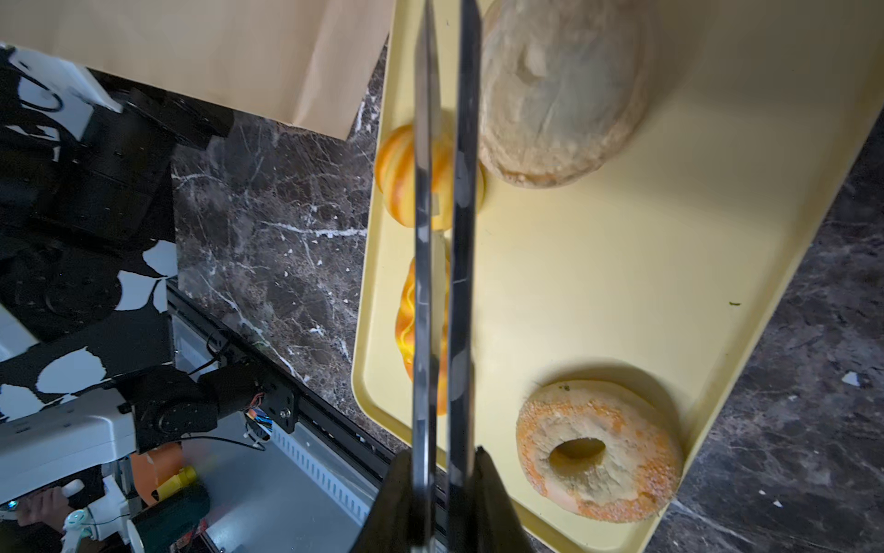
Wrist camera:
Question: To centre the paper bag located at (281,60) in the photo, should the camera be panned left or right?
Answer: left

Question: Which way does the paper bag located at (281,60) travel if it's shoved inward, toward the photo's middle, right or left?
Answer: right

